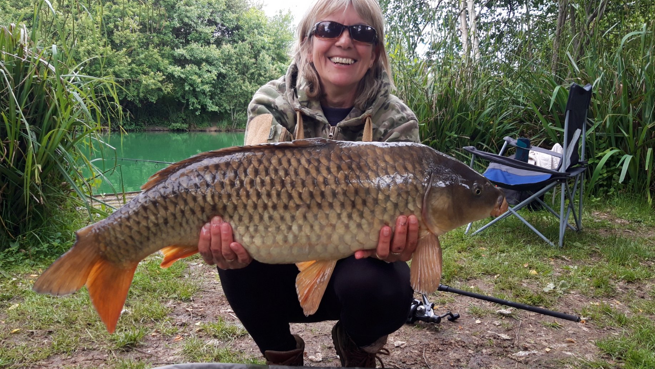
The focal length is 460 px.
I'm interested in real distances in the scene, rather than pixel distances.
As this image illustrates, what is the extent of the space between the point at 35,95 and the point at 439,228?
2478 mm

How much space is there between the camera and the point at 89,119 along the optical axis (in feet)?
9.05

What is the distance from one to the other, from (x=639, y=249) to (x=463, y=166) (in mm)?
2236

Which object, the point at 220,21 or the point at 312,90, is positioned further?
the point at 220,21

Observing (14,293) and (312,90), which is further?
(14,293)

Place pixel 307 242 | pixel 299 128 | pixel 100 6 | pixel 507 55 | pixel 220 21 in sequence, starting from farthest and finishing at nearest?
pixel 220 21 > pixel 507 55 > pixel 100 6 > pixel 299 128 > pixel 307 242

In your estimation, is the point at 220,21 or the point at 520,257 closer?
the point at 520,257

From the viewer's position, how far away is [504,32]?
260 inches

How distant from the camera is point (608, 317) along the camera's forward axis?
77.4 inches

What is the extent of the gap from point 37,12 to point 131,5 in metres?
8.98

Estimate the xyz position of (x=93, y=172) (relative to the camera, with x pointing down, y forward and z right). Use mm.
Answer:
(-73, 2776, -1407)

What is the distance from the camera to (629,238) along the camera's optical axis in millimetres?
3015

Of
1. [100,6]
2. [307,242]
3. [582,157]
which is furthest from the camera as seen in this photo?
[582,157]

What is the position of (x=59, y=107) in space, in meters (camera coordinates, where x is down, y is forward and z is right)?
(-0.43, 2.61, -1.51)

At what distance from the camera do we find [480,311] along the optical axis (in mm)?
2061

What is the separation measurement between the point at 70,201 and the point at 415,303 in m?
2.19

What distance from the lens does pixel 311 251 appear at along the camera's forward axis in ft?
3.62

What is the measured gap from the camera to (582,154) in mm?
3245

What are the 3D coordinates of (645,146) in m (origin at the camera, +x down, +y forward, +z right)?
(-0.31, 3.72, 2.59)

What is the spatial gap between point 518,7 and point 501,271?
8.69 meters

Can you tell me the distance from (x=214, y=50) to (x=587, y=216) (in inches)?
842

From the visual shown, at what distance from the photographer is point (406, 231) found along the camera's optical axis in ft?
3.65

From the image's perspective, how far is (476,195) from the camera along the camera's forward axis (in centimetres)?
117
